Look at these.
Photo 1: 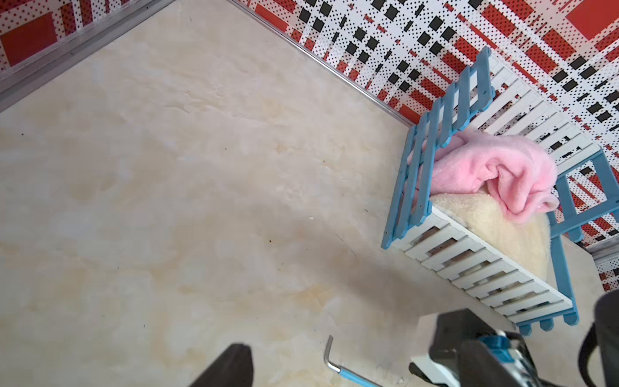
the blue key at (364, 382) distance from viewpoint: 0.336 meters
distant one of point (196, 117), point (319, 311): Point (196, 117)
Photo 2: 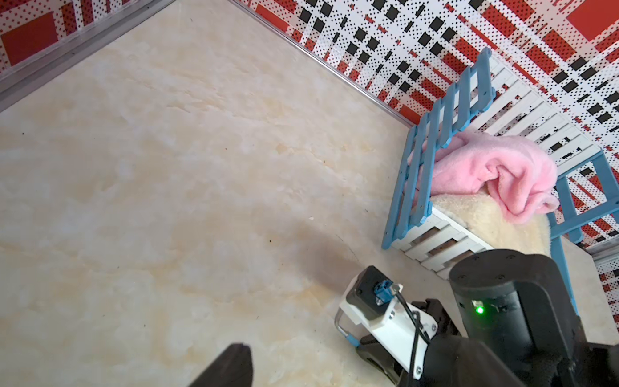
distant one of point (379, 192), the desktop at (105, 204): Point (379, 192)
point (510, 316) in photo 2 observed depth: 0.180 meters
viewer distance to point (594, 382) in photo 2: 0.178 meters
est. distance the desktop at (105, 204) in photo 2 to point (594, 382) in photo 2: 0.435 meters
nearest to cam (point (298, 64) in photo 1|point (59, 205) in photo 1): Point (59, 205) in photo 1
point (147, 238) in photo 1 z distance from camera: 0.330 meters
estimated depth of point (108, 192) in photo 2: 0.337 meters
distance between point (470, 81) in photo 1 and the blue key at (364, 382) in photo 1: 0.439 meters
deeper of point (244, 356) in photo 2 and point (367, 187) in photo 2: Point (367, 187) in photo 2
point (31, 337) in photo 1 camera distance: 0.264 meters
